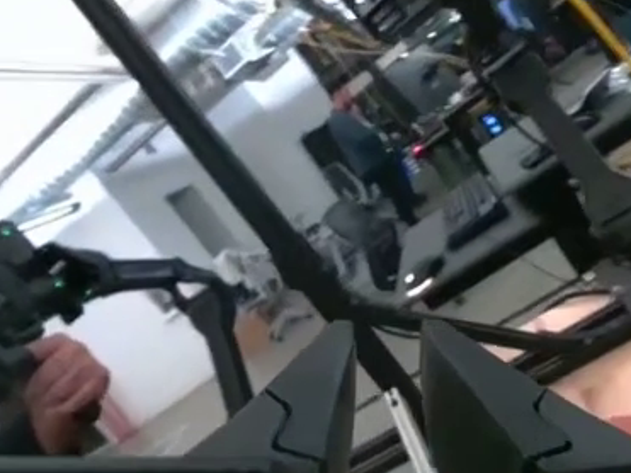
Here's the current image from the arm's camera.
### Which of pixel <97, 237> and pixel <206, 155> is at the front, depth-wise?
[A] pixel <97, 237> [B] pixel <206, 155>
B

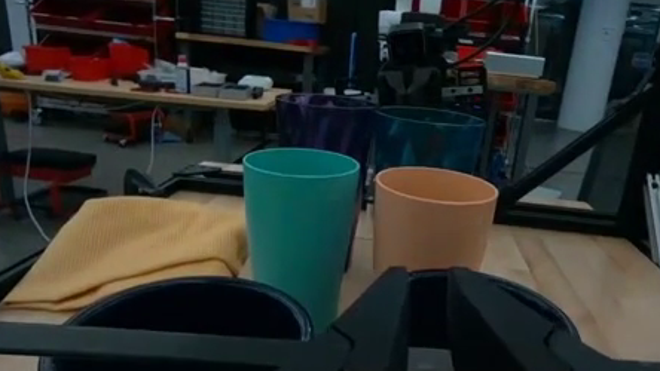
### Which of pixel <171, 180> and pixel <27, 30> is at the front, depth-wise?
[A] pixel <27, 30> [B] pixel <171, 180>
B

